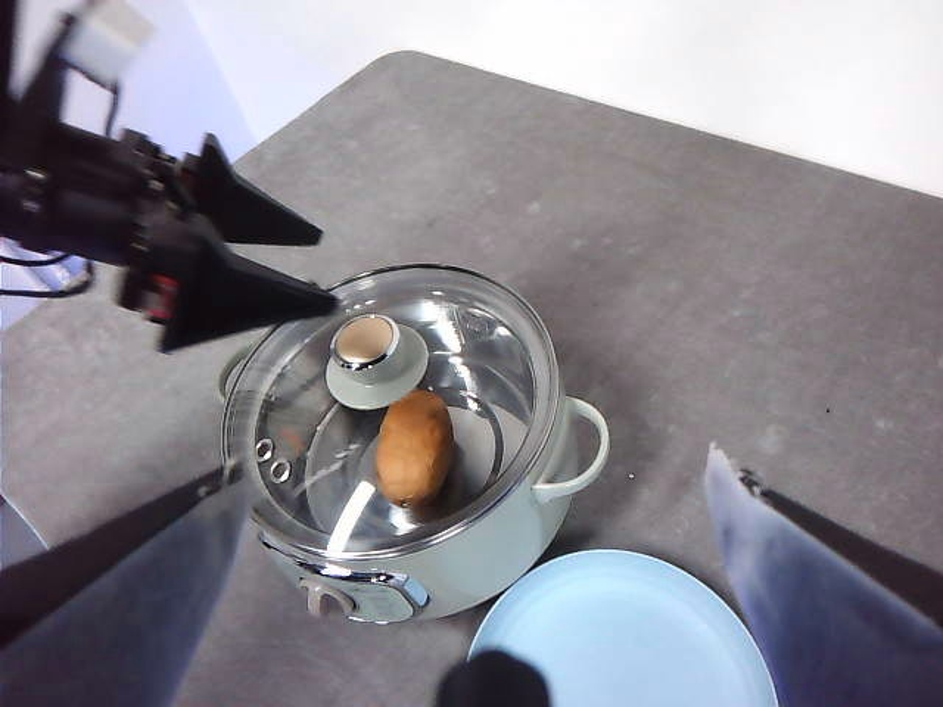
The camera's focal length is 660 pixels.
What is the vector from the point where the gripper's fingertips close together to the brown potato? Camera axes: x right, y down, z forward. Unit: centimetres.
-4.6, 4.1, 33.8
